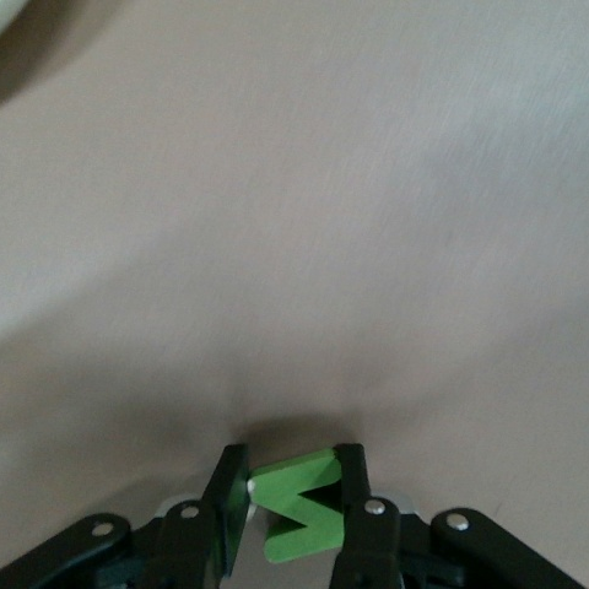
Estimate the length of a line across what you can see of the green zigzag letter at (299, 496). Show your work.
Real size ≈ 3.1 cm
Edge pixels: (290, 459), (313, 552)
Size in pixels = sqrt((313 - 290)^2 + (552 - 459)^2) = 96 px
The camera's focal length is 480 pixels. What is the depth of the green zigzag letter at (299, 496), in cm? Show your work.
Depth = focal length * real size / size in pixels = 480 * 3.1 / 96 = 15.5 cm
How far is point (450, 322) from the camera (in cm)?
15.3
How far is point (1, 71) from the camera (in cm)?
16.0
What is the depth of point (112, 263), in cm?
16.1
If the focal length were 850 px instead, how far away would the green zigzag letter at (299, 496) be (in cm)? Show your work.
Depth = focal length * real size / size in pixels = 850 * 3.1 / 96 = 27.4 cm
